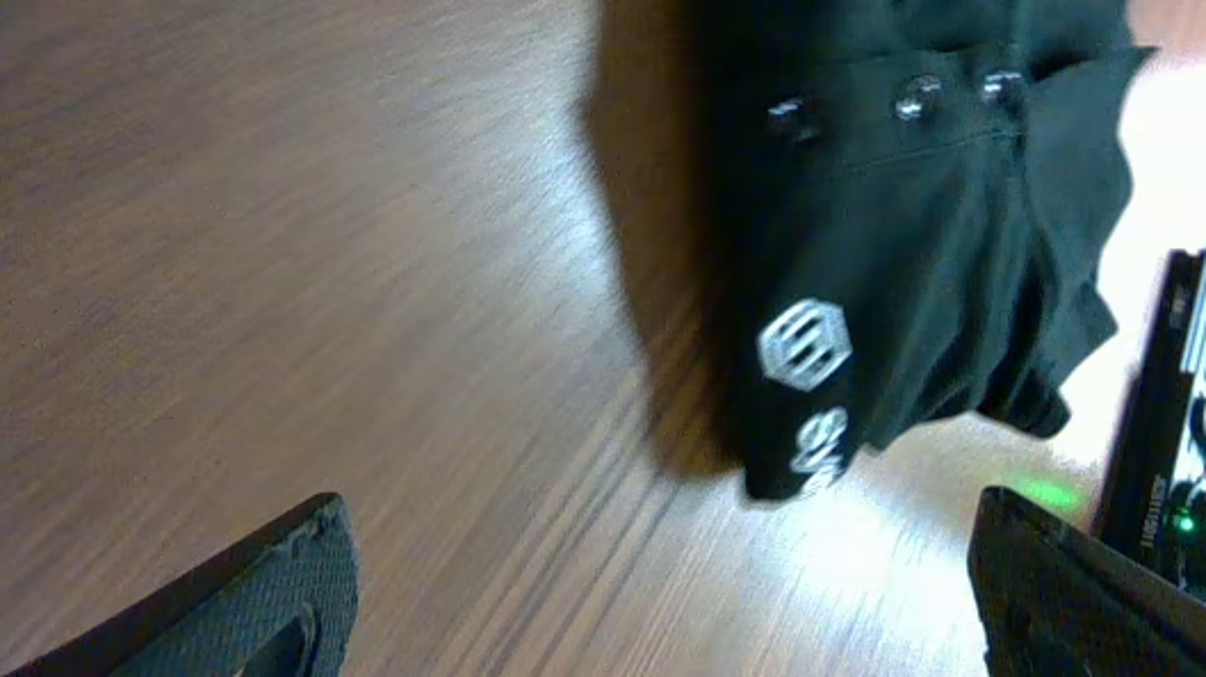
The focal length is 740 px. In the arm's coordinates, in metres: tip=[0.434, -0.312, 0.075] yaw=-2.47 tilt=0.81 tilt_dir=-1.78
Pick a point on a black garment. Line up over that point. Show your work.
Black garment: pixel (922, 60)
Going straight down, the gripper lands at: (421, 429)
Offset right in the picture ≈ 0.115 m
Offset up in the picture ≈ 0.091 m
Picture right, in the arm's axes = (cos(yaw), sin(yaw)) = (cos(-2.47), sin(-2.47)) = (-0.783, -0.622)
Picture up, in the arm's axes = (-sin(yaw), cos(yaw)) = (0.622, -0.783)
Move = offset right × picture right + offset up × picture up = 0.115 × (-0.783, -0.622) + 0.091 × (0.622, -0.783) = (-0.033, -0.143) m
Goal = tip + move = (0.434, -0.312) + (-0.033, -0.143) = (0.401, -0.455) m
Distance to move = √((-0.033)² + (-0.143)²) = 0.147 m
Lined up before the move (within 0.02 m)? 0.147 ≥ 0.02, so no
